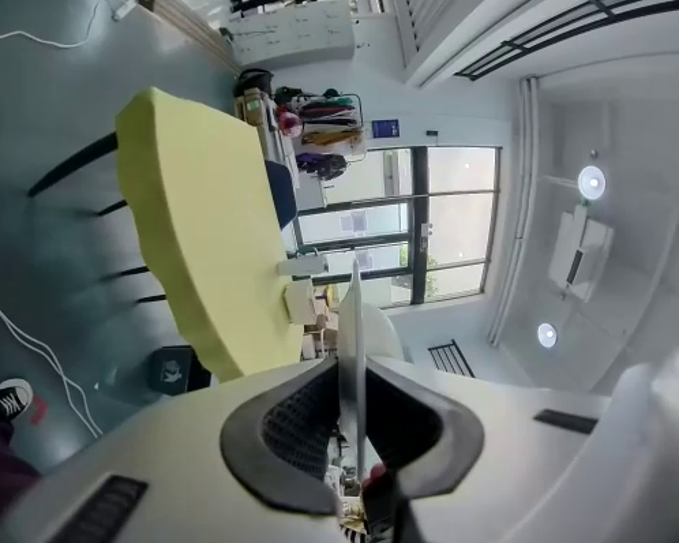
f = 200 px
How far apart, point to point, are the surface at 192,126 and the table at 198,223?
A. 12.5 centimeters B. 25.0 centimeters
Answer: B
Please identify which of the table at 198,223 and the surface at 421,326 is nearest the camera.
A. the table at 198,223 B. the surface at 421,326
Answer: A
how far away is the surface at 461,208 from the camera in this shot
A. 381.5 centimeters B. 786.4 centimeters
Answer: A
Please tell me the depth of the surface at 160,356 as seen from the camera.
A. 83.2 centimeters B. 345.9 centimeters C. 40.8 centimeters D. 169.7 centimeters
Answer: A
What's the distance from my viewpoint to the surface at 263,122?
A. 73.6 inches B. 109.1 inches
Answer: A
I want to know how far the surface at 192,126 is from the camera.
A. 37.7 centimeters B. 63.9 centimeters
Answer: A
